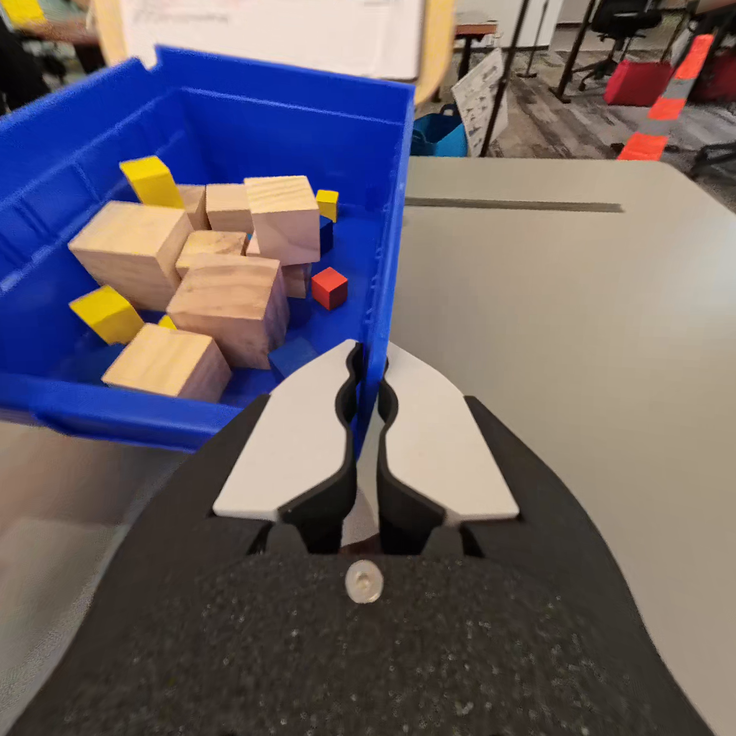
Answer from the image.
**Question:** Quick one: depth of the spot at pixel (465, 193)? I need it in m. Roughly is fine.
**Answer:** 0.43 meters.

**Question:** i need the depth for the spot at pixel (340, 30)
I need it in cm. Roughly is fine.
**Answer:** 28 centimeters.

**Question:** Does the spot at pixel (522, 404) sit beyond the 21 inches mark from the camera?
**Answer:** Nope.

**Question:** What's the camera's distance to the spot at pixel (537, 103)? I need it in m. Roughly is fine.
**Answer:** 3.13 meters.

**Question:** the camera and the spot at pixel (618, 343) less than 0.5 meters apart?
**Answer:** Yep.

